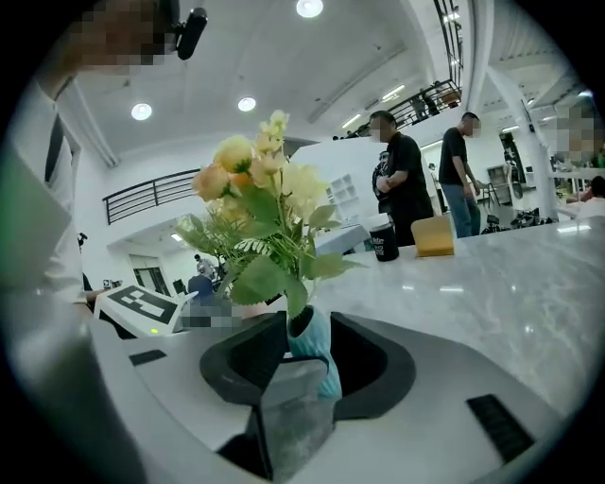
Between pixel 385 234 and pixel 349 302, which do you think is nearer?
pixel 349 302

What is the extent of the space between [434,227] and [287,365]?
0.482 meters

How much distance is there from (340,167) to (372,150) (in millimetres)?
935

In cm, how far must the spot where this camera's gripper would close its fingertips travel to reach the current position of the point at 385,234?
42.8

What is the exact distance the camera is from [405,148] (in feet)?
2.485

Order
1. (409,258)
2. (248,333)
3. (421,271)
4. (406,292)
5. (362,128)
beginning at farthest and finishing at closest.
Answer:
(362,128), (409,258), (421,271), (406,292), (248,333)

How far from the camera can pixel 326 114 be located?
464.9 cm

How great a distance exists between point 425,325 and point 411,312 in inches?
1.64

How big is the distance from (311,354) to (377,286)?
0.951ft

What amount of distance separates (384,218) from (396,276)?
19.5cm

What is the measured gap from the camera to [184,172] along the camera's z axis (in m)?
3.030

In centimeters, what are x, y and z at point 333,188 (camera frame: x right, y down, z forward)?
(77.5, -155.7, 380.2)

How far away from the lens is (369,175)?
10.175ft

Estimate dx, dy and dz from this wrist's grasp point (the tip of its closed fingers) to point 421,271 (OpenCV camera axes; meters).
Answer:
(0.311, 0.020, 0.205)

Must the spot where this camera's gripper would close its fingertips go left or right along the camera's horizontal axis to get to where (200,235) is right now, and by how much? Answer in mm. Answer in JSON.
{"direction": "left", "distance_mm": 180}

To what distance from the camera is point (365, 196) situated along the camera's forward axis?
3288 millimetres

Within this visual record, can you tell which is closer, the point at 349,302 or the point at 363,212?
the point at 349,302

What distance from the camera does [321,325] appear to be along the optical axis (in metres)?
0.122

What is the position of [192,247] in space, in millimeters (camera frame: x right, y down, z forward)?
(-215, 6, 229)

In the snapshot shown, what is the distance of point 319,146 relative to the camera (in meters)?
3.771

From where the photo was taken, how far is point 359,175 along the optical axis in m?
3.241

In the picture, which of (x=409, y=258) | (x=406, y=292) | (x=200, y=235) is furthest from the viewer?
(x=409, y=258)

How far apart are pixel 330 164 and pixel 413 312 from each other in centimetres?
421.8

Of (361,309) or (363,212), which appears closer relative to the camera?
(361,309)

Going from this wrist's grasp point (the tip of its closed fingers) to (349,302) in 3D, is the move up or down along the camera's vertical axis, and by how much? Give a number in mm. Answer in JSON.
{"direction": "down", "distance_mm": 88}

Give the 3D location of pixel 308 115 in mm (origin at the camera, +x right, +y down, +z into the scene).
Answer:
(134, -5590, 4966)

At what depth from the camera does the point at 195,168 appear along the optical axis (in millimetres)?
3181
